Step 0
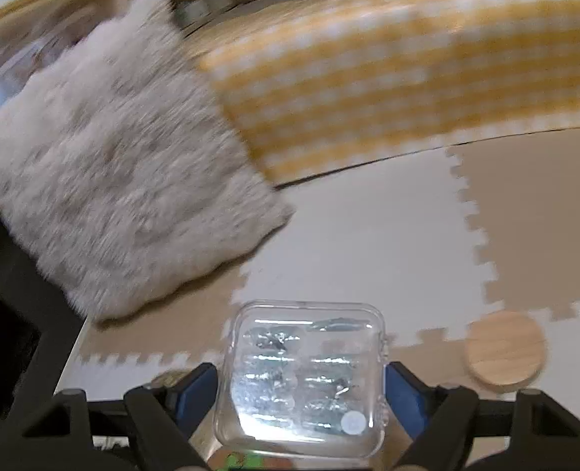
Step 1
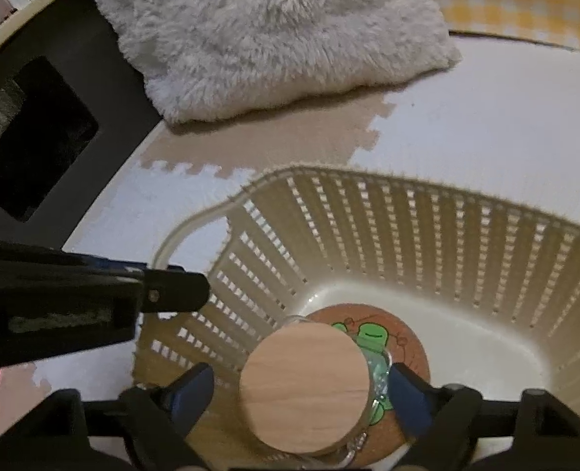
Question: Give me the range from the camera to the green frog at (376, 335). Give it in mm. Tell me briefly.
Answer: Estimated at 202 mm.

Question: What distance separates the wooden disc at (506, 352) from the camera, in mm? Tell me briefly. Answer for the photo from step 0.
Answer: The depth is 238 mm.

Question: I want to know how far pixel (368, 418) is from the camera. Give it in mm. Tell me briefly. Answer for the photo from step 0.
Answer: 116 mm or so.

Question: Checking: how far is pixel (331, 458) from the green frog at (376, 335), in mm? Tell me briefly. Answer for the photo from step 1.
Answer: roughly 74 mm

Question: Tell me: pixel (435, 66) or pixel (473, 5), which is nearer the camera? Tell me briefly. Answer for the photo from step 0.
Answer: The closer one is pixel (473, 5).

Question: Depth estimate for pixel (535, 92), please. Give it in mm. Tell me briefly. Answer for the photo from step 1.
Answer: The depth is 285 mm.

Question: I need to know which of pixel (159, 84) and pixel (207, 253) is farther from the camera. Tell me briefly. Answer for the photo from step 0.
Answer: It's pixel (207, 253).

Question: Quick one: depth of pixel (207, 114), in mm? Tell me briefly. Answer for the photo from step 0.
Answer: Pixel (207, 114) sits about 420 mm away.

